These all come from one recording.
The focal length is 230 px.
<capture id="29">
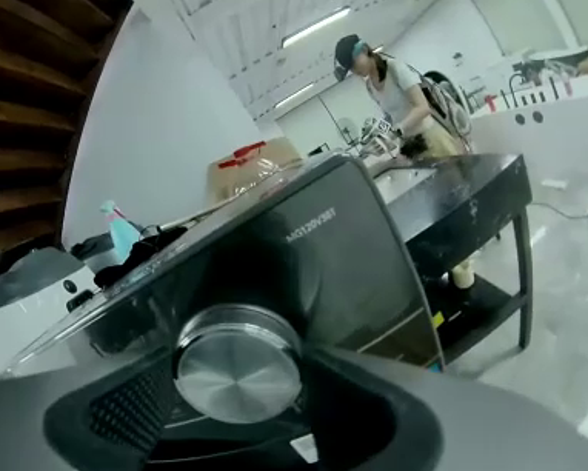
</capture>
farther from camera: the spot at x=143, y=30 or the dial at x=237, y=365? the spot at x=143, y=30
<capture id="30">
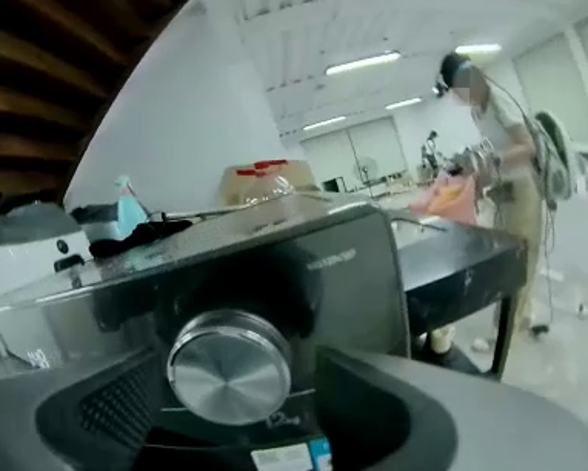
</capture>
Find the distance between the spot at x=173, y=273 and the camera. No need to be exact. 11 centimeters
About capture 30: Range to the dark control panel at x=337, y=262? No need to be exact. 12 centimeters
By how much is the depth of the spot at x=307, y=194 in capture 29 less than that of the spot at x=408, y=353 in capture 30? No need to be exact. 3 centimeters
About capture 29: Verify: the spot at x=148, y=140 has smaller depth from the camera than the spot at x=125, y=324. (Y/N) N
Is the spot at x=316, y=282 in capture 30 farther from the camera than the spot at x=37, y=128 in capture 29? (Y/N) N
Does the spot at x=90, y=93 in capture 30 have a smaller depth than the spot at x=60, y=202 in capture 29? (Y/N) Y
